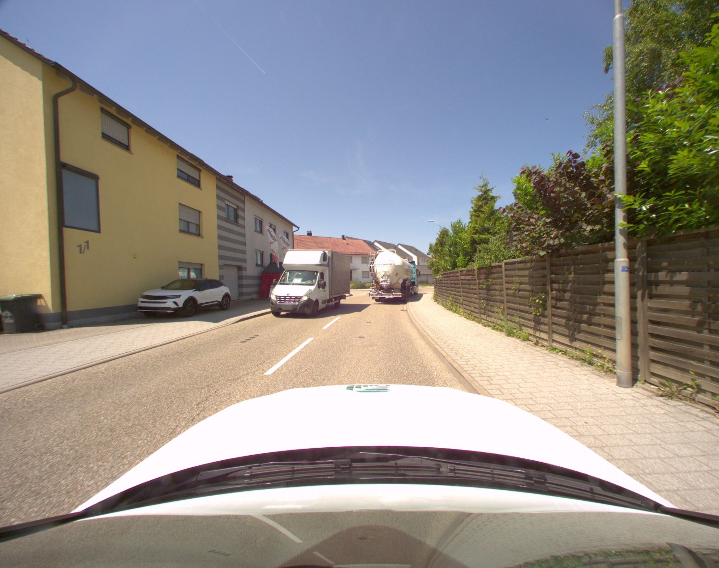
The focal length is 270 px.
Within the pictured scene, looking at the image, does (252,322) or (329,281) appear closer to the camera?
(252,322)

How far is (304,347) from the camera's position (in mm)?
6506

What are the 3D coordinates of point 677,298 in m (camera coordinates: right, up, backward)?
(3.46, -0.18, -2.98)

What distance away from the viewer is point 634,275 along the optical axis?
11.3ft

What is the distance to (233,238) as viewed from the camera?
1843cm

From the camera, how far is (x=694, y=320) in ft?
9.28

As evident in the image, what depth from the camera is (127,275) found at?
10.4 metres

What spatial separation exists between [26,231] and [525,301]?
1378 centimetres

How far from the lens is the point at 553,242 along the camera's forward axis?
14.1ft

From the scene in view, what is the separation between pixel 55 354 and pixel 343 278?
39.9 ft

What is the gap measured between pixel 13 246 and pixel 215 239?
8.45 meters

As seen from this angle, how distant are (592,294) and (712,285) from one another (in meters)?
1.49

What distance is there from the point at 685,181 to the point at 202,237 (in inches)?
686

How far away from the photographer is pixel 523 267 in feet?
19.9

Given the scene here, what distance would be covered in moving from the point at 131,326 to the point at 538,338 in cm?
1153

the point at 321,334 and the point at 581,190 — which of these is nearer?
the point at 581,190

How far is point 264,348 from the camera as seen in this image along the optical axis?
6454 millimetres

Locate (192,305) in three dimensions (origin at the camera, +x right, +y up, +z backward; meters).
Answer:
(-7.00, -0.93, -10.92)

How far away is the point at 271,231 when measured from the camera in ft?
69.2

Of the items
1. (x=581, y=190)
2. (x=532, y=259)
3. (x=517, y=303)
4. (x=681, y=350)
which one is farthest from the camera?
(x=517, y=303)

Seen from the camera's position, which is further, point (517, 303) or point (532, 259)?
point (517, 303)

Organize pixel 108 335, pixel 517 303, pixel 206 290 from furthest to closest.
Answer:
pixel 206 290 → pixel 108 335 → pixel 517 303

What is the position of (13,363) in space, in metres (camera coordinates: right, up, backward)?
(-6.33, -1.45, -4.86)
